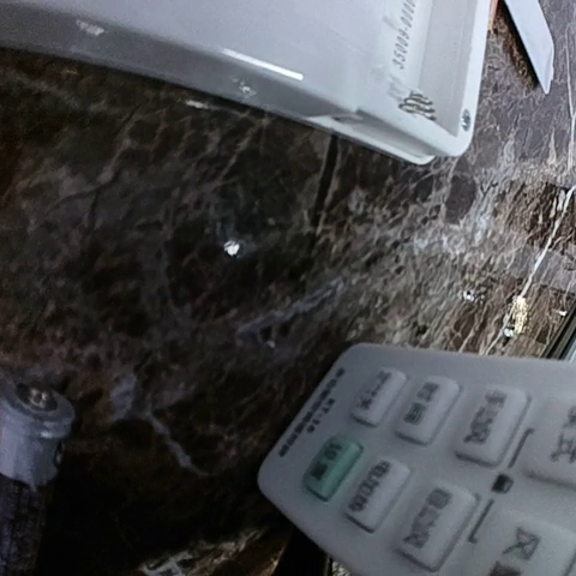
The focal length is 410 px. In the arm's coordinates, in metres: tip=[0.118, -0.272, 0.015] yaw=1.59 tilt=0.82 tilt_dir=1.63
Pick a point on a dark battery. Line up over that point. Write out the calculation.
Dark battery: pixel (35, 417)
Spot straight below the gripper: (332, 496)
Gap right in the image: about -0.051 m
Gap up in the image: about 0.060 m
Image right, in the arm's axes = (cos(yaw), sin(yaw)) = (cos(1.59), sin(1.59)) = (-0.019, 1.000)
Image up, in the arm's axes = (-sin(yaw), cos(yaw)) = (-1.000, -0.019)
Move = gap right * image right + gap up * image up = -0.051 * (-0.019, 1.000) + 0.060 * (-1.000, -0.019) = (-0.059, -0.052) m
Goal = tip + move = (0.118, -0.272) + (-0.059, -0.052) = (0.059, -0.324) m
Distance to move = sqrt((-0.059)^2 + (-0.052)^2) = 0.079 m
Lined up before the move (within 0.02 m)? 0.079 >= 0.02, so no
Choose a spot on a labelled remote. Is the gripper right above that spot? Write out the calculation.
Labelled remote: pixel (425, 461)
Spot straight below the gripper: (332, 496)
Gap right in the image: about -0.009 m (as if seen from straight overhead; perspective puts the point's pixel right of the landing spot)
Gap up in the image: about 0.040 m
Image right, in the arm's axes = (cos(yaw), sin(yaw)) = (cos(1.59), sin(1.59)) = (-0.019, 1.000)
Image up, in the arm's axes = (-sin(yaw), cos(yaw)) = (-1.000, -0.019)
Move = gap right * image right + gap up * image up = -0.009 * (-0.019, 1.000) + 0.040 * (-1.000, -0.019) = (-0.040, -0.010) m
Goal = tip + move = (0.118, -0.272) + (-0.040, -0.010) = (0.078, -0.282) m
Distance to move = sqrt((-0.040)^2 + (-0.010)^2) = 0.041 m
Lined up (within 0.02 m)? 0.041 >= 0.02, so no
